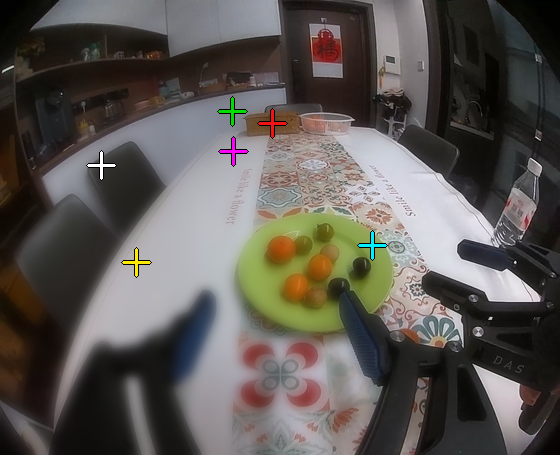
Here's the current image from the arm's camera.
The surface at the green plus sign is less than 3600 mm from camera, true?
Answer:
Yes.
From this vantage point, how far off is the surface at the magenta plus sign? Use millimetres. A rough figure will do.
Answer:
Somewhere near 784 mm.
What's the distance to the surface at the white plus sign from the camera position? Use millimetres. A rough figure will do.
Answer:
Looks like 681 mm.
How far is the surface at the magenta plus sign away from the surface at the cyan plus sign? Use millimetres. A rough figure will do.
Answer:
Close to 670 mm.
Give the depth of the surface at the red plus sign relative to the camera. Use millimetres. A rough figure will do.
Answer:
It's 905 mm away.
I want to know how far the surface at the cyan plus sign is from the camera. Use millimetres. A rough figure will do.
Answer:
311 mm.
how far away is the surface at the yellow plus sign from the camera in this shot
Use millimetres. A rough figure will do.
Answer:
Approximately 346 mm.
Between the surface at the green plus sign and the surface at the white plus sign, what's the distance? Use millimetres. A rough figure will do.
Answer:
Best guess: 1335 mm.
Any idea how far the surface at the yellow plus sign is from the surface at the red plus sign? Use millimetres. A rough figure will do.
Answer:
Looks like 844 mm.
